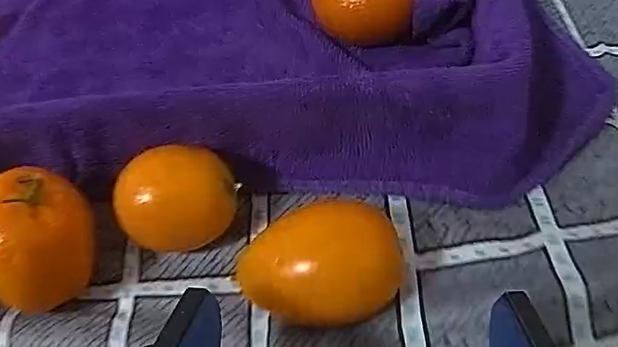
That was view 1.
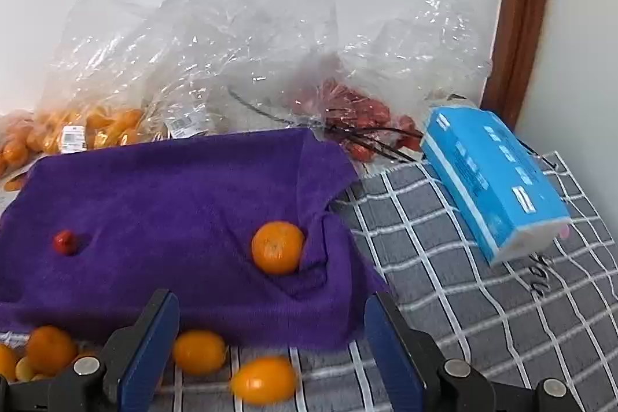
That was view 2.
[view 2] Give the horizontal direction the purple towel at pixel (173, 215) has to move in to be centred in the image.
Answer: right
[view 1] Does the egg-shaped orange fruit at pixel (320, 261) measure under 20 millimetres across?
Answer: no
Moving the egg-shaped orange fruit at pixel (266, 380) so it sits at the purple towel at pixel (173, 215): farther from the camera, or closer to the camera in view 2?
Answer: farther
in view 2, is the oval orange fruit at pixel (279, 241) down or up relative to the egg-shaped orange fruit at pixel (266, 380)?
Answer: up
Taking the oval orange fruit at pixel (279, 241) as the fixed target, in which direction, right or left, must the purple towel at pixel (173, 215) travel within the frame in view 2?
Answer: right
